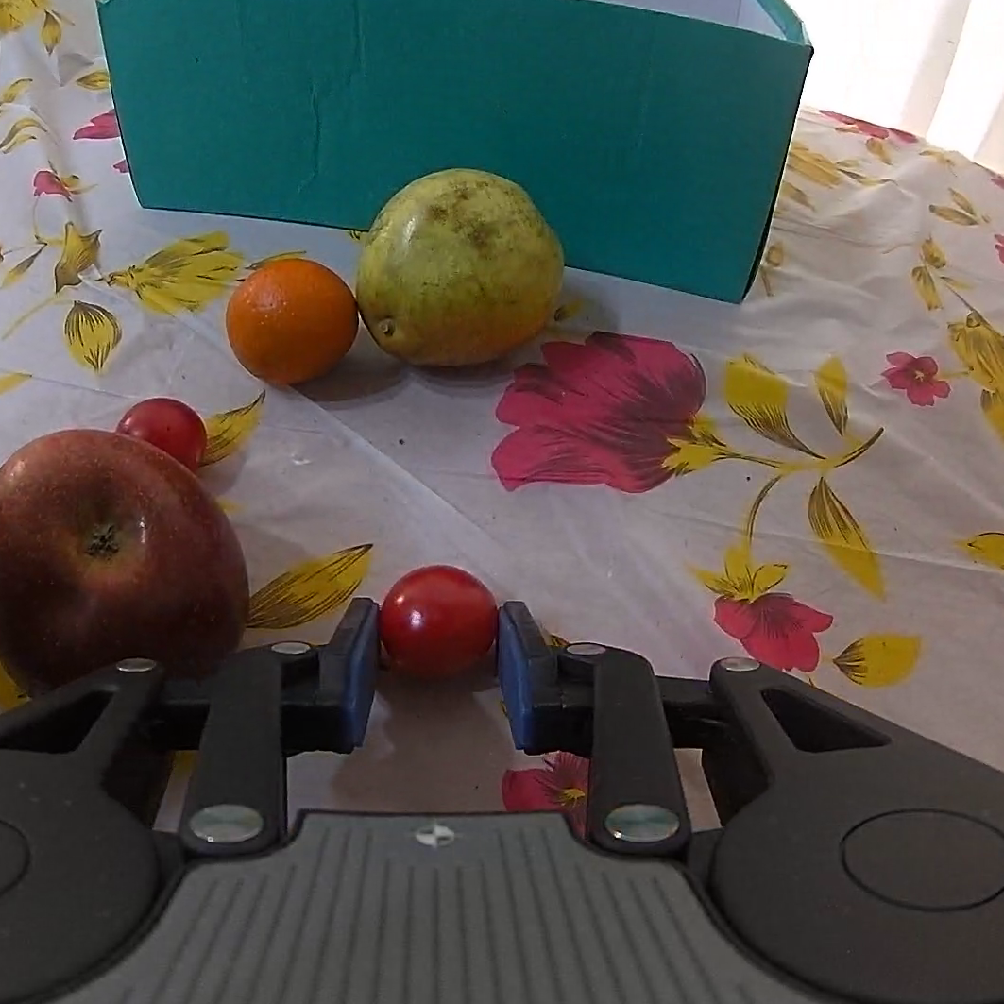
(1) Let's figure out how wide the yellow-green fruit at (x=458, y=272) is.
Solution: 6 centimetres
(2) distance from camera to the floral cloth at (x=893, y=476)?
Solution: 20 centimetres
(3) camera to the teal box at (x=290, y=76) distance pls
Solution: 24 centimetres
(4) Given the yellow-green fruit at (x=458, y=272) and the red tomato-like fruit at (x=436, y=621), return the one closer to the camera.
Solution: the red tomato-like fruit
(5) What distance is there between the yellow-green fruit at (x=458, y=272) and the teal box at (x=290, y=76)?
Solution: 12 centimetres
